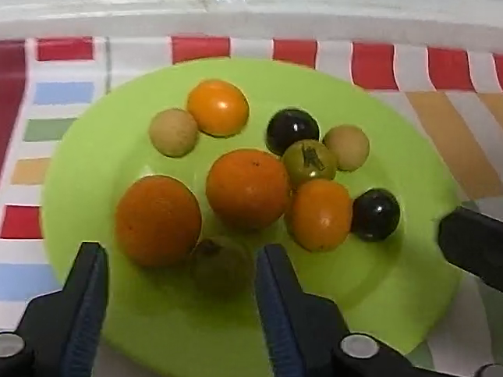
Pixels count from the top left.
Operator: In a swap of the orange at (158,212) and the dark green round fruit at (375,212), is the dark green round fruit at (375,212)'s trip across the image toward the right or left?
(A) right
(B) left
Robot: (B) left
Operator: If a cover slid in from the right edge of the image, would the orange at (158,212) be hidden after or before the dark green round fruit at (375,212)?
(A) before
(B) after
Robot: (B) after
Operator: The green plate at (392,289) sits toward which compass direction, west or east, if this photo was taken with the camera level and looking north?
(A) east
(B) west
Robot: (A) east
